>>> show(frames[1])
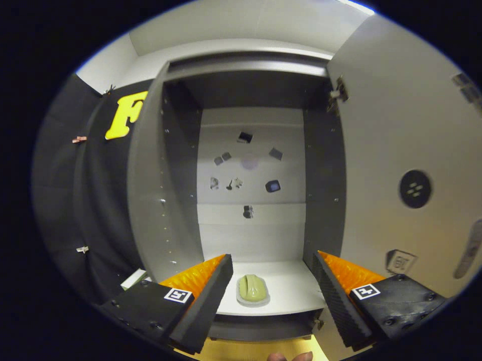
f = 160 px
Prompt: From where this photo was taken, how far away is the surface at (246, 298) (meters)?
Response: around 0.273 m

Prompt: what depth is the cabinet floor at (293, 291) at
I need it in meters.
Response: around 0.296 m

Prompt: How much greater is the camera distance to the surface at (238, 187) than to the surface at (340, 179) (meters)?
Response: around 0.236 m

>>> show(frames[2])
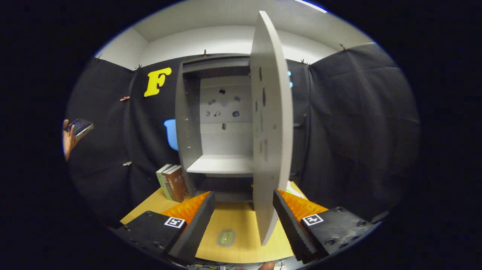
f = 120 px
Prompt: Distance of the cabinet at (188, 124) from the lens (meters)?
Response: around 0.602 m

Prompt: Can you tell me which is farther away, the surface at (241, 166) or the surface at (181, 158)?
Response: the surface at (241, 166)

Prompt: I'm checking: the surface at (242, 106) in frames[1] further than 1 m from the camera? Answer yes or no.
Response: no

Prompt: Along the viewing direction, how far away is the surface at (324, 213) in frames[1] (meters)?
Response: around 0.344 m

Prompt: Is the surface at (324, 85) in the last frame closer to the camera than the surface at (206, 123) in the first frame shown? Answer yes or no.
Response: no

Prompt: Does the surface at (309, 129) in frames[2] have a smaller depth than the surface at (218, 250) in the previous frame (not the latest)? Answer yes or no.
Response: no

